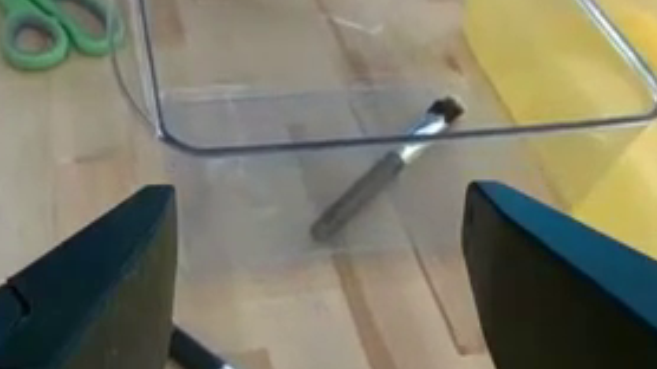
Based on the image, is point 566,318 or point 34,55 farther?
point 34,55

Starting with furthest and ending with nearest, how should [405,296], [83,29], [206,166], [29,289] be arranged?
1. [83,29]
2. [405,296]
3. [206,166]
4. [29,289]

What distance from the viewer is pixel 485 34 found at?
1.677 feet

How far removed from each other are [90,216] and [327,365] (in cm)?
13.8

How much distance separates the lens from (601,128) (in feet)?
1.146

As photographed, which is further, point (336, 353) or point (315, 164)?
point (336, 353)

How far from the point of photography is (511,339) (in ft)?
0.316

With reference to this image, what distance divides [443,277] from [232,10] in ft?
0.770

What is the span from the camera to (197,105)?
451 mm

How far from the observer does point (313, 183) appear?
13.03 inches

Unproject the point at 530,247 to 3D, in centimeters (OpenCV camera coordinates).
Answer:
(2.2, 0.7, 8.9)

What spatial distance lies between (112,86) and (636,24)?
38.7 centimetres

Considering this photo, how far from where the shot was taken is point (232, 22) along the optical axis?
50.8 centimetres

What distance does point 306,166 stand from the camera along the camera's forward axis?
12.44 inches

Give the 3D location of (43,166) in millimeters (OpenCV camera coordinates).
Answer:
(-151, -9, 399)

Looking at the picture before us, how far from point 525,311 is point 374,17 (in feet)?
1.527

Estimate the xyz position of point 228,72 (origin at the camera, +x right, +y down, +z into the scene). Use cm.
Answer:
(-6.3, -7.0, 47.5)

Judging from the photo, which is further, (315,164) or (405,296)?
(405,296)

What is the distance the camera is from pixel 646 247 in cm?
38.9

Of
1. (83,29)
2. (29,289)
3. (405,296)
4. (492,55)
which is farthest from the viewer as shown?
(492,55)

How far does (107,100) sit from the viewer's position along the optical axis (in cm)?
44.0

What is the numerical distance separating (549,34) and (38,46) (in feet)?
0.997
